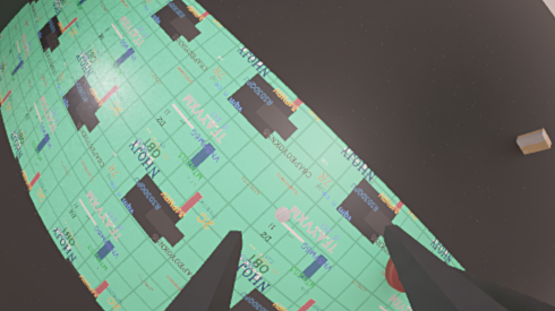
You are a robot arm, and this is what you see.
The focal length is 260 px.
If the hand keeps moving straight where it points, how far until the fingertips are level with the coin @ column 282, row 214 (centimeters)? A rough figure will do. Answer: 26
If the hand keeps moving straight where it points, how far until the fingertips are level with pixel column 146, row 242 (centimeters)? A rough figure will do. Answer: 21
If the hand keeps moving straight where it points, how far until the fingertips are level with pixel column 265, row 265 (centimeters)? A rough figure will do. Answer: 22
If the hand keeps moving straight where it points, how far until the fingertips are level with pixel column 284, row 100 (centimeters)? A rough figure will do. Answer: 33
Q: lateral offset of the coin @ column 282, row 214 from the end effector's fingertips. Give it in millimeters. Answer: left by 21
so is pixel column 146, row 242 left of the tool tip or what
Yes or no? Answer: Yes.
